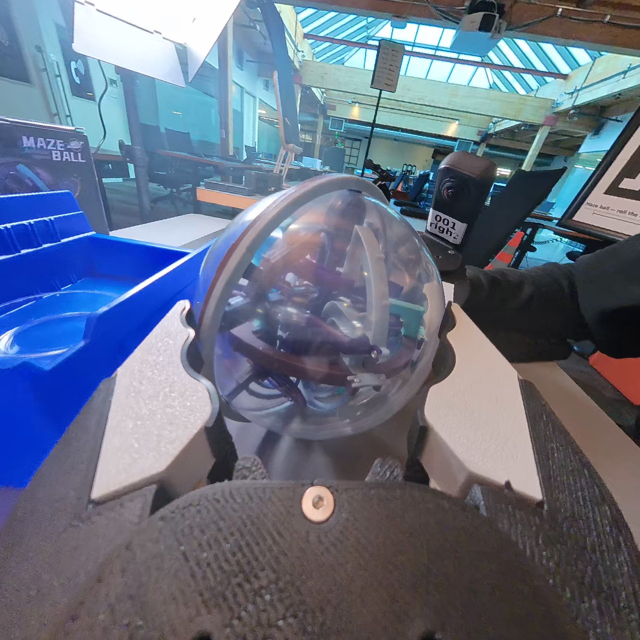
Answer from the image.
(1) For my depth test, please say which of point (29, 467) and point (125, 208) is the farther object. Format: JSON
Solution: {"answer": "point (125, 208)"}
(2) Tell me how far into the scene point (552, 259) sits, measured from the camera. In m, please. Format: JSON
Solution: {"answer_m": 4.16}
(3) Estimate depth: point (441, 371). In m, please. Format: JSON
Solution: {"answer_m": 0.10}
